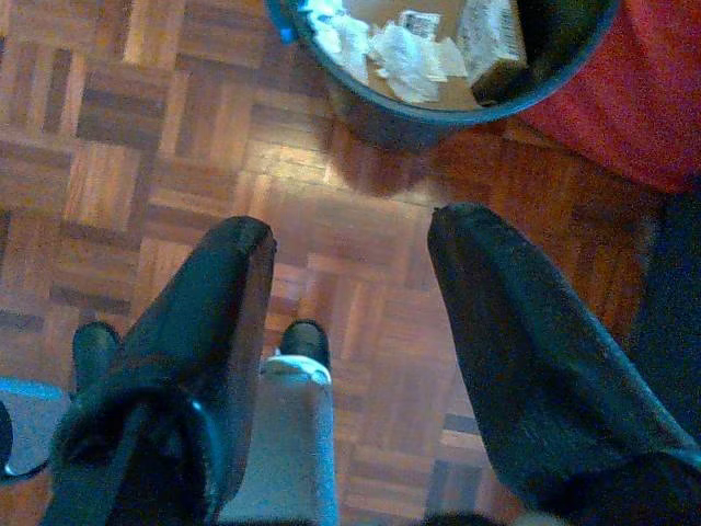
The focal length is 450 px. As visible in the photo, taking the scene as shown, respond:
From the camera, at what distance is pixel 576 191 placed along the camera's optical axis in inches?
25.67

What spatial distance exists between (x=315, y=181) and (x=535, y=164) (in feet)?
1.06

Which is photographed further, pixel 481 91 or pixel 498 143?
pixel 498 143

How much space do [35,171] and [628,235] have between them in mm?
875

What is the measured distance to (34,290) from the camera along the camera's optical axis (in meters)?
0.64

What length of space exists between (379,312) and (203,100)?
1.318ft

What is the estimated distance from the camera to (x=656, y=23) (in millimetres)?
395

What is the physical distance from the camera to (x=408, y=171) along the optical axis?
64.8 centimetres

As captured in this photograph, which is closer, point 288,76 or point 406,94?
point 406,94

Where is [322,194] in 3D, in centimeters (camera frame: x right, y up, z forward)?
(-4.3, 9.2, 64.9)

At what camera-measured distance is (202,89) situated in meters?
0.64

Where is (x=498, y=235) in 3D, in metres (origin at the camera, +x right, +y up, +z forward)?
(0.025, 0.004, 0.076)

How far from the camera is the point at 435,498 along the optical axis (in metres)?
0.67

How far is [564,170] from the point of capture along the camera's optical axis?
2.133ft

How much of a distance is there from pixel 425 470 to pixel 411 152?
47.4 centimetres

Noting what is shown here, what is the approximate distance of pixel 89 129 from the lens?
0.64m

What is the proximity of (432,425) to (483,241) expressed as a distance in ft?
2.11

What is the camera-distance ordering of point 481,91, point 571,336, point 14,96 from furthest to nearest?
1. point 14,96
2. point 481,91
3. point 571,336

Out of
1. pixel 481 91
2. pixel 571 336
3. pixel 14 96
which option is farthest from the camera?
pixel 14 96

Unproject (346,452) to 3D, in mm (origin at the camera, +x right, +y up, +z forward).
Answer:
(-8, -292, 663)

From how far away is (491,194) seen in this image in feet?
2.14

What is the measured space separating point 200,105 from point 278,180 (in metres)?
0.15

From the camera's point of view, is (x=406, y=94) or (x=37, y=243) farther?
(x=37, y=243)
